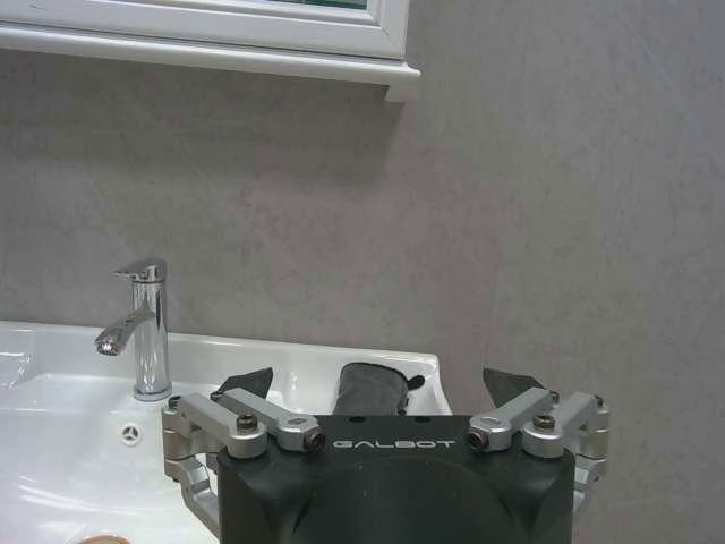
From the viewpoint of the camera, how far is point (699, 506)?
2.430 ft

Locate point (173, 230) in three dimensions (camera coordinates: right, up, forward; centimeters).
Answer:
(-27.0, 6.7, 64.7)

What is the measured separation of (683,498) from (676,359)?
0.247 meters

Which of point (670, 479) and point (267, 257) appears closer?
point (267, 257)

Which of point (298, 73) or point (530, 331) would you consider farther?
point (530, 331)

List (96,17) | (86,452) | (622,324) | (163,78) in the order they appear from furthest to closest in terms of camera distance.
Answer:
(622,324)
(163,78)
(86,452)
(96,17)

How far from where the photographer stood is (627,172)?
0.650 m

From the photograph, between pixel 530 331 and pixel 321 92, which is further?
pixel 530 331

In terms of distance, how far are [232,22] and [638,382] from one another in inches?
30.63

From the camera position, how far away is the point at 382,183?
0.644 meters

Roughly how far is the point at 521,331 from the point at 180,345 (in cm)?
51.9

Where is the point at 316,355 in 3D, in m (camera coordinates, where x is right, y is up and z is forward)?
(-0.060, -0.117, 0.653)

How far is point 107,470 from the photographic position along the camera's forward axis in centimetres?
55.4

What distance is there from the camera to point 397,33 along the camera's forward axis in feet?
1.653

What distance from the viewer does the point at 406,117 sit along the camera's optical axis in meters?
0.628

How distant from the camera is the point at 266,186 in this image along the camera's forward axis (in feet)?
2.099

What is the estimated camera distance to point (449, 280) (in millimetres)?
674

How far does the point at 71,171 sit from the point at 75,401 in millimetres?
323

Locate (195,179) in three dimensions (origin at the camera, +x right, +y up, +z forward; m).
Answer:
(-0.234, 0.139, 0.635)

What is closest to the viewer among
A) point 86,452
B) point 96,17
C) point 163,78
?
point 96,17

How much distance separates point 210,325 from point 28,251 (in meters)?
0.286

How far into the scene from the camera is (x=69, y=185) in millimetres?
633

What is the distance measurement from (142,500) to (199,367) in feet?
0.595
